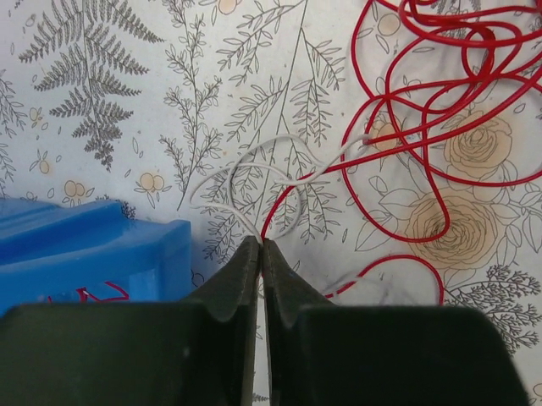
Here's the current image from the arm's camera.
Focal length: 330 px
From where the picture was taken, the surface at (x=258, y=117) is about 6.7 inches away.
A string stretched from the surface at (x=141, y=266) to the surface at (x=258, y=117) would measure 3.6 inches.
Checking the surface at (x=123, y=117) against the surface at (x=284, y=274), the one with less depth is the surface at (x=284, y=274).
